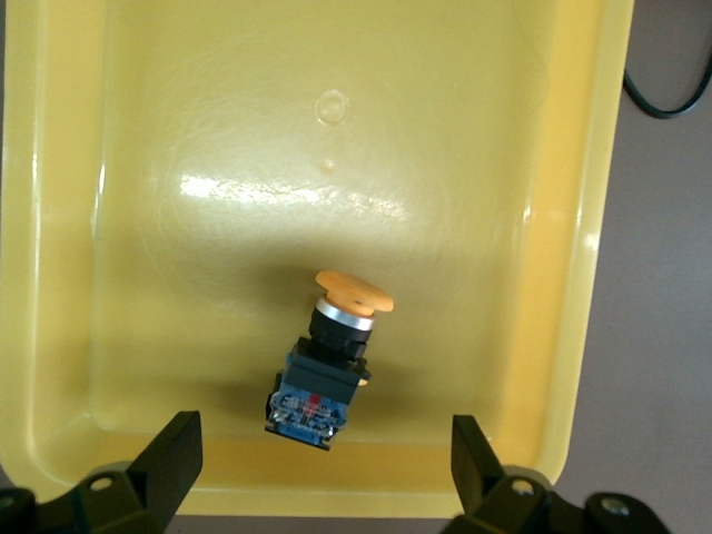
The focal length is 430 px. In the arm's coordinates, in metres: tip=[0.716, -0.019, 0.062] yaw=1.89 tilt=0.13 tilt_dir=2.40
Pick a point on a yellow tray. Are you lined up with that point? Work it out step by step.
Yellow tray: pixel (224, 134)
Spot straight below the gripper: (325, 395)
Error right in the picture ≈ -0.046 m
Error up in the picture ≈ 0.123 m
Picture right, in the arm's axes = (cos(yaw), sin(yaw)) = (cos(1.89), sin(1.89)) = (-0.314, 0.949)
Picture up, in the arm's axes = (-sin(yaw), cos(yaw)) = (-0.949, -0.314)
Move = error right · picture right + error up · picture up = -0.046 · (-0.314, 0.949) + 0.123 · (-0.949, -0.314) = (-0.102, -0.082) m
New position = tip + move = (0.716, -0.019) + (-0.102, -0.082) = (0.614, -0.101) m
Length of the move = √((-0.102)² + (-0.082)²) = 0.131 m
Lined up (within 0.02 m)? 0.131 ≥ 0.02, so no
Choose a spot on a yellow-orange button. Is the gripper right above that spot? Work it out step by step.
Yellow-orange button: pixel (327, 356)
Spot straight below the gripper: (325, 395)
Error right in the picture ≈ 0.001 m
Error up in the picture ≈ 0.016 m
Picture right, in the arm's axes = (cos(yaw), sin(yaw)) = (cos(1.89), sin(1.89)) = (-0.314, 0.949)
Picture up, in the arm's axes = (-sin(yaw), cos(yaw)) = (-0.949, -0.314)
Move = error right · picture right + error up · picture up = 0.001 · (-0.314, 0.949) + 0.016 · (-0.949, -0.314) = (-0.015, -0.004) m
New position = tip + move = (0.716, -0.019) + (-0.015, -0.004) = (0.701, -0.023) m
Length of the move = √((-0.015)² + (-0.004)²) = 0.016 m
Lined up (within 0.02 m)? 0.016 < 0.02, so yes
